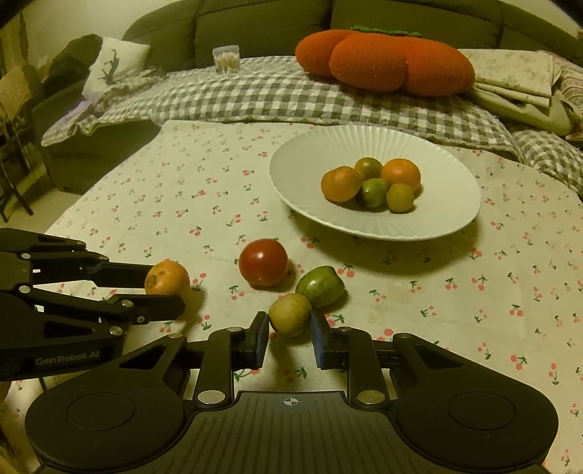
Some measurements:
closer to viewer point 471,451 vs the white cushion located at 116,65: Point 471,451.
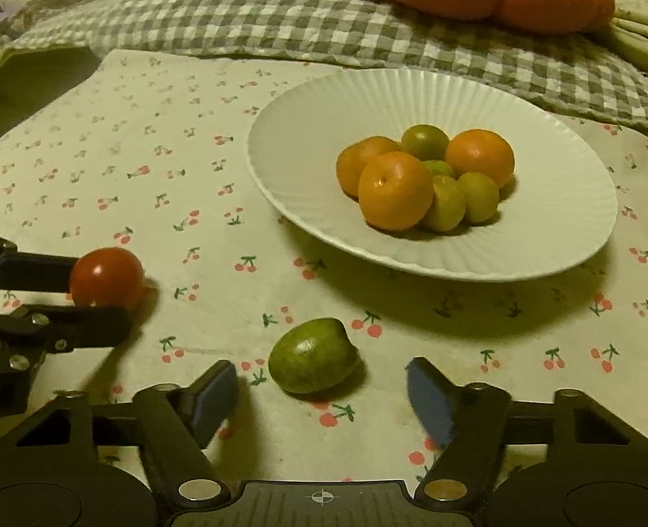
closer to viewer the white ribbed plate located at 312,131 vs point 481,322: Point 481,322.
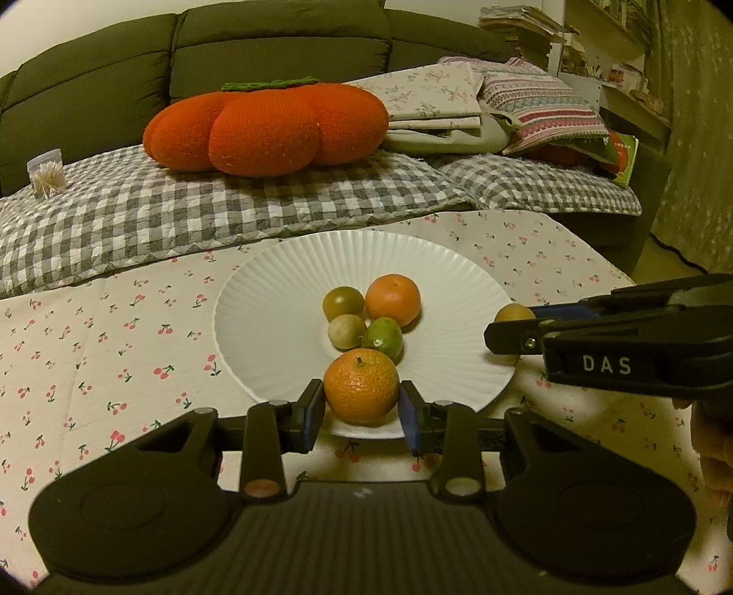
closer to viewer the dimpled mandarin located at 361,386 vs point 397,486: Point 397,486.
